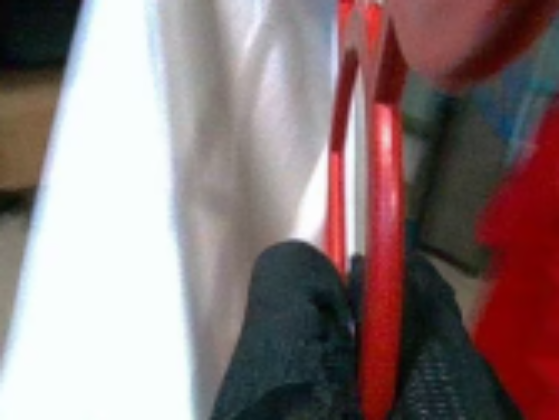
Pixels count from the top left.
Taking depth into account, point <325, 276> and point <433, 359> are 2 cm apart.
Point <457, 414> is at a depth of 6 cm.
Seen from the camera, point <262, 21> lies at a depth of 18 cm.
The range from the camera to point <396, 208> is 7 cm.
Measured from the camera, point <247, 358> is 7 cm away.
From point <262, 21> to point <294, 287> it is 12 cm.
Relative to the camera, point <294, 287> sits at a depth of 7 cm.
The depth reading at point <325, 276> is 8 cm.
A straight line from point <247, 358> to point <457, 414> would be 2 cm long.
